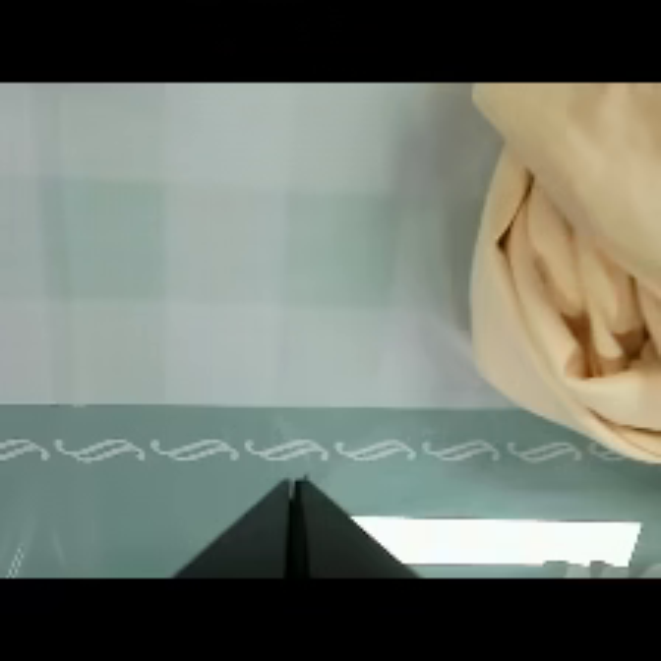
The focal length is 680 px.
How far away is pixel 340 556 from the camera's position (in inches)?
5.56

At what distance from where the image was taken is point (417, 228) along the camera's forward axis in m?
0.256

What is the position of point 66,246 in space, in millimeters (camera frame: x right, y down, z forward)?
(-79, -43, 242)

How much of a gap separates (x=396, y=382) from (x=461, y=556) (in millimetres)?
99

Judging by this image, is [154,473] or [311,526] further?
[154,473]

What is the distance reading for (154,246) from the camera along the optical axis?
0.246 m

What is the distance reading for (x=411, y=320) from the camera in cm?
27.1

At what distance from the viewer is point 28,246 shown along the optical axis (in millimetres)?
240

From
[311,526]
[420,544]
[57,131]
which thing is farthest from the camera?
[420,544]

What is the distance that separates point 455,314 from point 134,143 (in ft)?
0.453

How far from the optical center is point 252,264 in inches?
9.99

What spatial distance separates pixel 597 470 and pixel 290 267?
17.3 cm

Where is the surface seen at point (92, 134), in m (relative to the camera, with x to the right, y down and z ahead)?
(-0.065, -0.078, 0.228)

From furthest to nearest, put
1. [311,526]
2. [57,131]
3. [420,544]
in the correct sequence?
[420,544] > [57,131] > [311,526]

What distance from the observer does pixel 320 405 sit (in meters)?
0.280

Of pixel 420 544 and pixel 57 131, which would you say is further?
pixel 420 544

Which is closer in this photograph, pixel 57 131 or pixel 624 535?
pixel 57 131

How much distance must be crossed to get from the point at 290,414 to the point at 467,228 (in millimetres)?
101

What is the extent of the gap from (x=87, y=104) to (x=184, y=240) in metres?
0.055

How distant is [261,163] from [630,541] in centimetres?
25.1

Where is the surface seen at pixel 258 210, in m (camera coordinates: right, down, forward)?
(-0.010, -0.057, 0.246)

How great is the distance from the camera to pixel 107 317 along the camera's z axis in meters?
0.255

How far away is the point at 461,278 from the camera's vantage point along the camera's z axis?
0.872 ft
